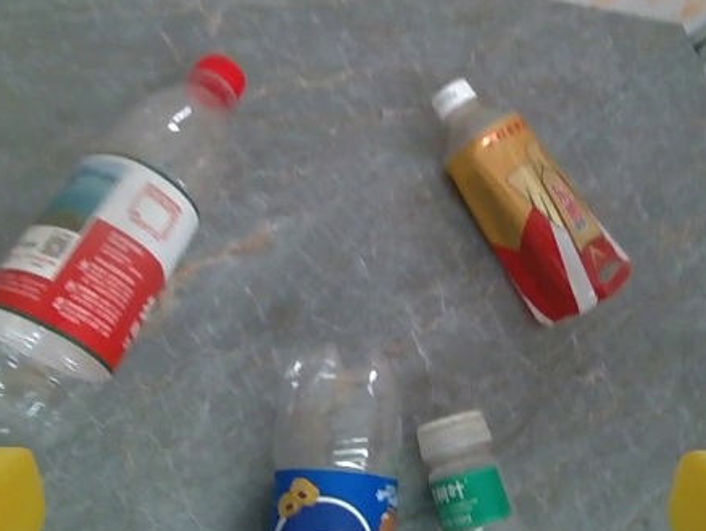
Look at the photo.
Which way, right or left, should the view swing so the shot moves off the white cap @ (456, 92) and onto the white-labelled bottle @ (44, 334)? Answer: Left
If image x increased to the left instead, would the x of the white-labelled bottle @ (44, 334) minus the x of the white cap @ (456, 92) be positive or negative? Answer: Positive
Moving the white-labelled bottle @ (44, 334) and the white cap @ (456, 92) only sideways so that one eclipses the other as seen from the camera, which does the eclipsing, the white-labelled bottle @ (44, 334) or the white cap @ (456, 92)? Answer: The white-labelled bottle
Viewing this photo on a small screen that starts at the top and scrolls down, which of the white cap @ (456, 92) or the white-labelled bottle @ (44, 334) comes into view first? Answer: The white cap
